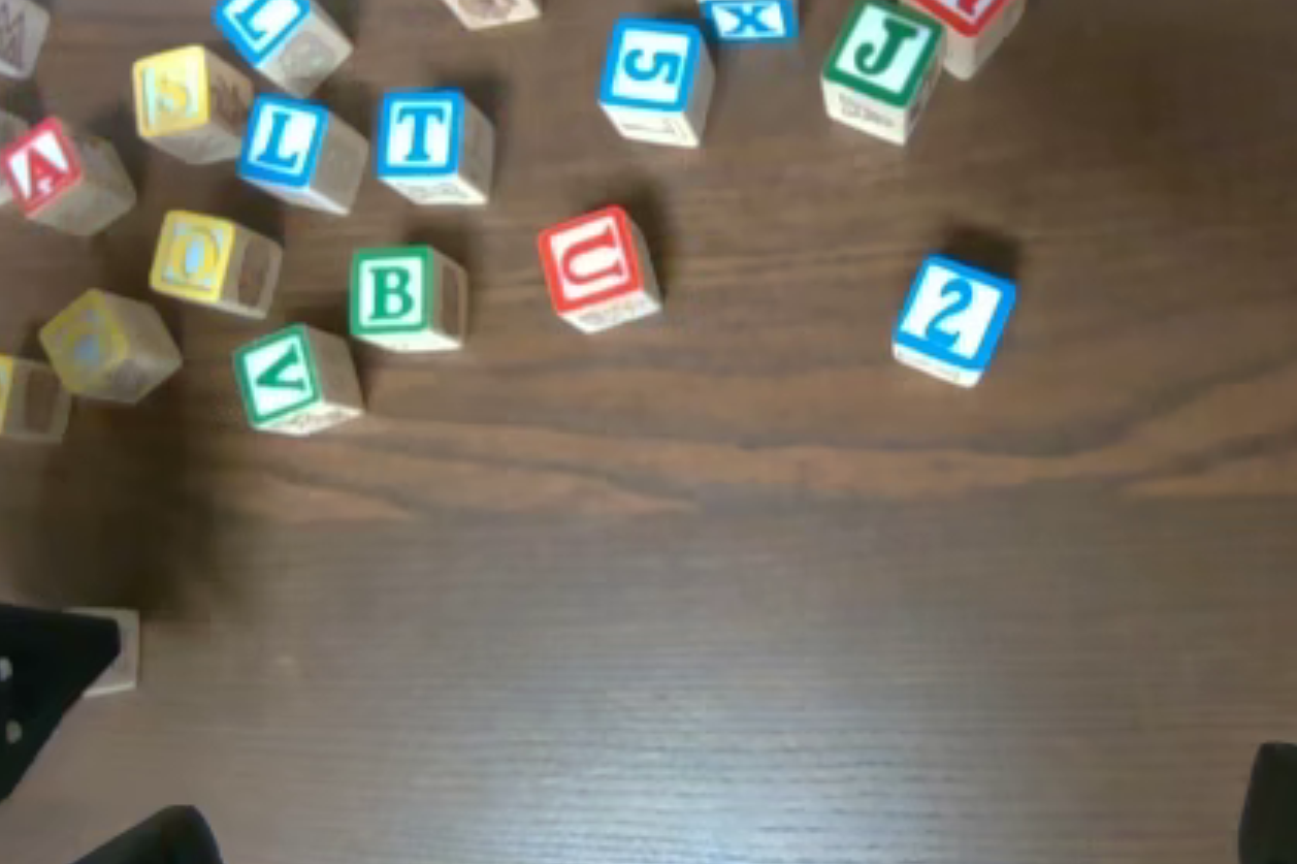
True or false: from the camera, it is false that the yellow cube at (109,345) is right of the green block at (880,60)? true
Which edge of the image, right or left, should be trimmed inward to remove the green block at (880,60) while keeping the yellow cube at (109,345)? right
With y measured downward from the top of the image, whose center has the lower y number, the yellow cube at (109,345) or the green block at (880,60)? the green block
